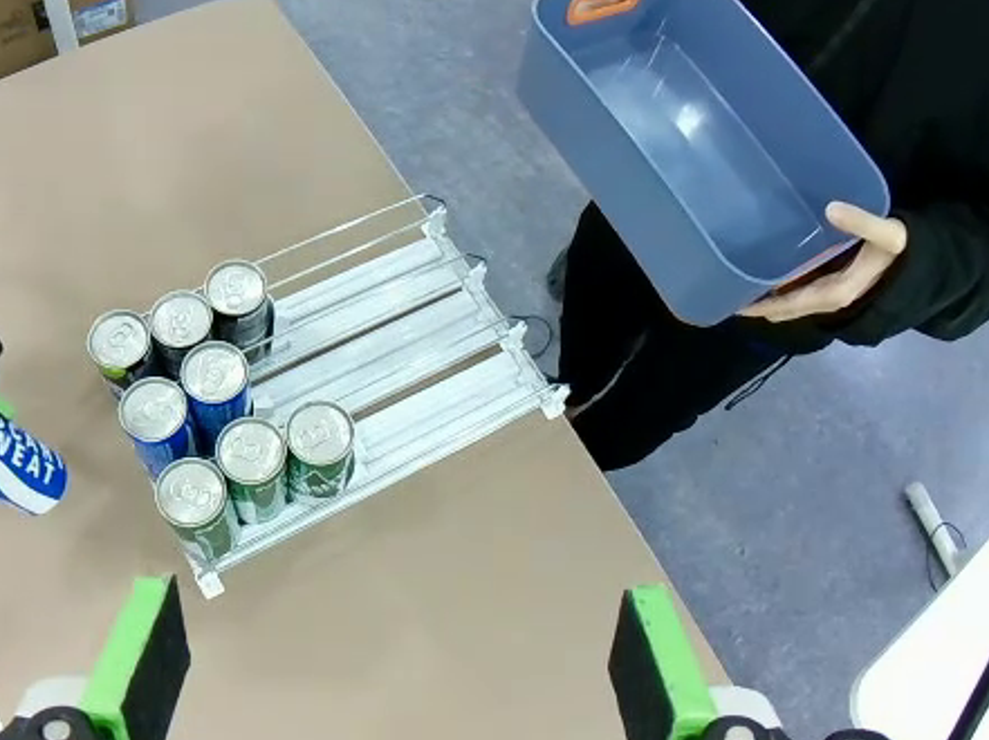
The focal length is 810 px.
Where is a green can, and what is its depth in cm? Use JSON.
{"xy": [319, 429], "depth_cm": 59.5}
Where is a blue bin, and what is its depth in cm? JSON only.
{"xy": [696, 133], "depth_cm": 64.8}
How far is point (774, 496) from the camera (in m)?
1.75
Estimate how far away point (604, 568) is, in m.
0.71
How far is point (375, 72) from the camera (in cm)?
209.2
